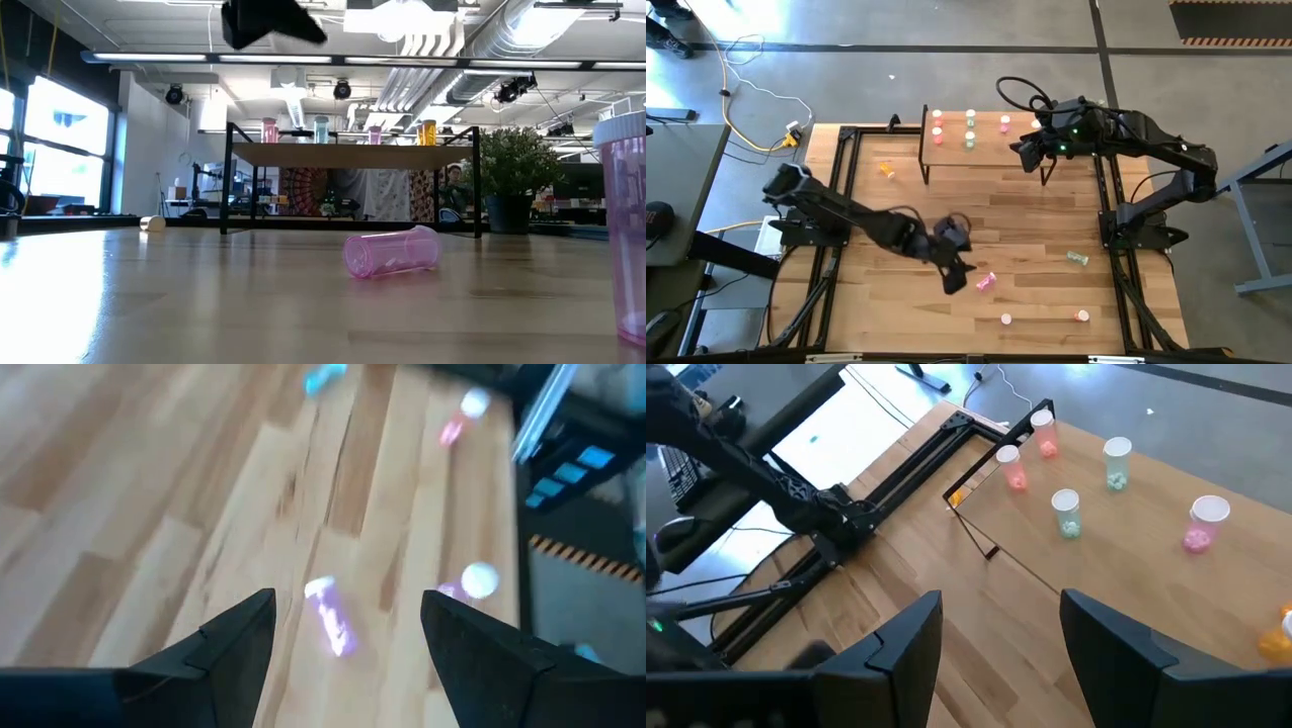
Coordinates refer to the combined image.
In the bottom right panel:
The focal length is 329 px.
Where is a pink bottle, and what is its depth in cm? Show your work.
Position in the image: (1201, 524)
Edge pixels: (1190, 516), (1215, 530)
Apparent size = √((1215 − 1190)² + (530 − 516)²) = 29 px
Real size ≈ 2.3 cm
Depth = focal length × real size ÷ apparent size = 329 × 2.3 ÷ 29 = 26.1 cm
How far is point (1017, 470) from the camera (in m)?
0.40
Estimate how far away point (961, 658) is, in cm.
49.9
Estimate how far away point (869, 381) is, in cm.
293.8
